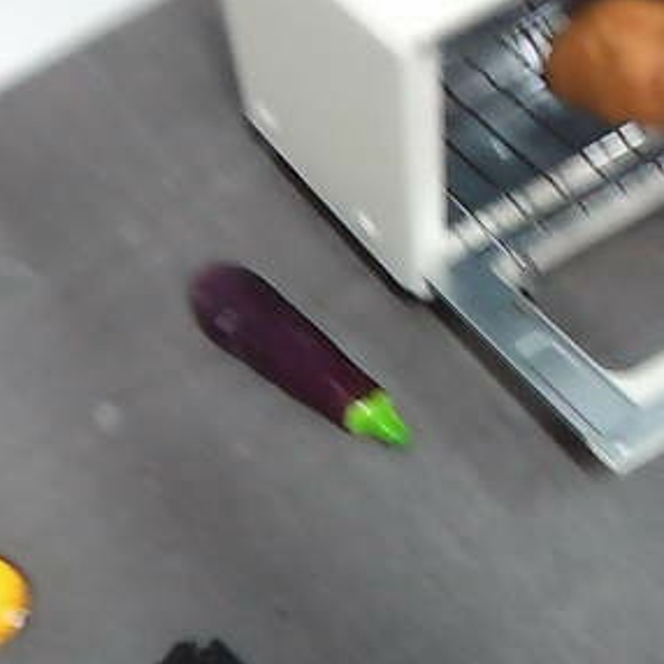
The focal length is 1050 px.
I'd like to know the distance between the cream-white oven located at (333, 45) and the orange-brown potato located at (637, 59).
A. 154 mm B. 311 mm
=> A
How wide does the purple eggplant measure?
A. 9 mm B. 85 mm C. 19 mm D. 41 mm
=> D
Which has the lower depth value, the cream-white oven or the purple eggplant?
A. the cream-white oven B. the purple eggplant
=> A
